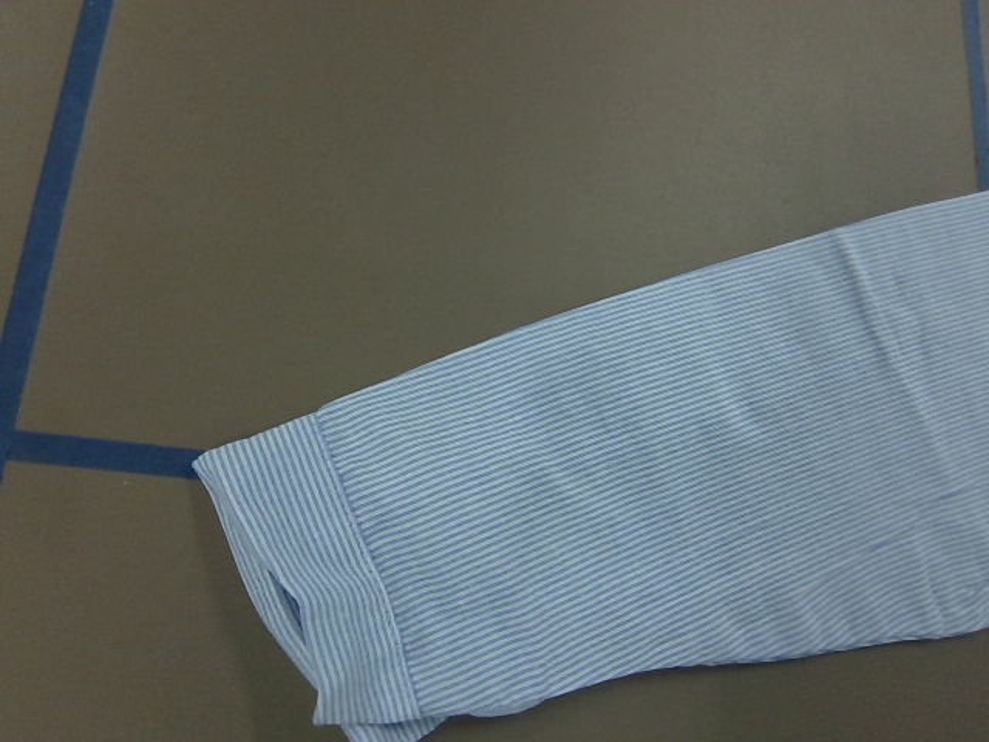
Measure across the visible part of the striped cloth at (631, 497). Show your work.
Real size ≈ 13.9 cm
Opposite edges: (586, 306), (672, 667)
Size in pixels = √((672 − 586)² + (667 − 306)²) = 371 px
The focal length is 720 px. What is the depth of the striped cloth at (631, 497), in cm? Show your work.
Depth = focal length × real size ÷ size in pixels = 720 × 13.9 ÷ 371 = 27.0 cm
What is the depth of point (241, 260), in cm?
25.8
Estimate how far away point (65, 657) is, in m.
0.221
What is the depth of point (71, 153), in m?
0.251
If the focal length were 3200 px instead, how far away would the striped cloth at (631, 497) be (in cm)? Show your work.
Depth = focal length × real size ÷ size in pixels = 3200 × 13.9 ÷ 371 = 119.9 cm
